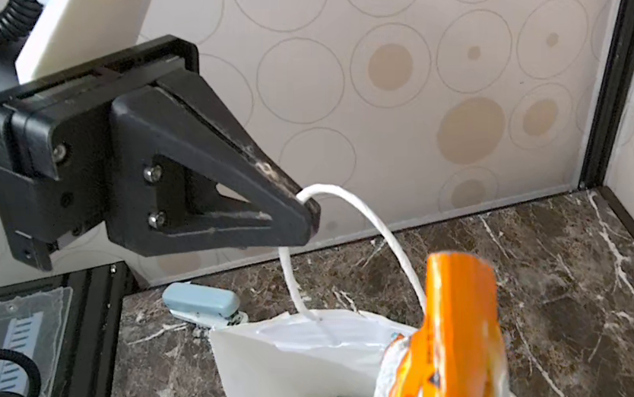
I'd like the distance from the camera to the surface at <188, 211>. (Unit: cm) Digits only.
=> 25.4
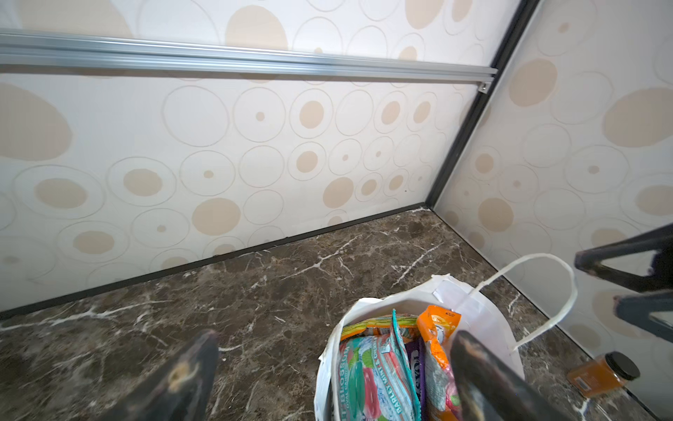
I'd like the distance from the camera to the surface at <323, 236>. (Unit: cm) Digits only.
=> 70.1
